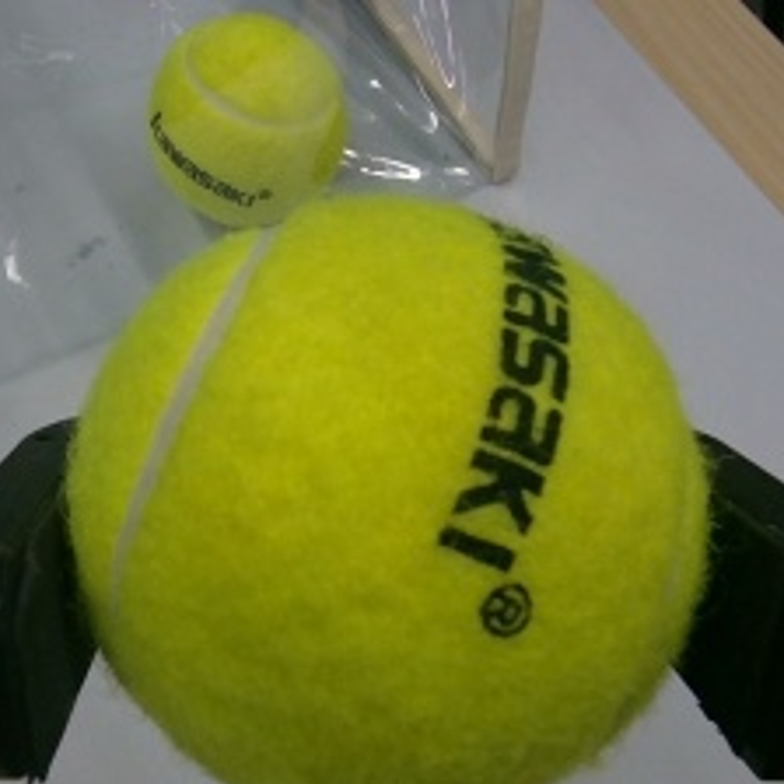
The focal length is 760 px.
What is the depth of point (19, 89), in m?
0.295
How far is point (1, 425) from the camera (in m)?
0.241
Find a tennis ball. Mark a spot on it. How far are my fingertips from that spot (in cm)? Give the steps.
Where the fingertips would meet: at (359, 477), depth ≈ 11.2 cm
Tennis ball: at (390, 481), depth ≈ 6.0 cm
Ahead = object depth - fingertip depth = 6.0 - 11.2 = -5.2 cm
Right of the fingertips ≈ -0.2 cm
Down from the fingertips ≈ -0.4 cm
Straight-line distance = sqrt(ahead^2 + right^2 + down^2) = sqrt((-5.2)^2 + (-0.2)^2 + (-0.4)^2) = 5.2 cm
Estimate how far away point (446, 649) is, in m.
0.061
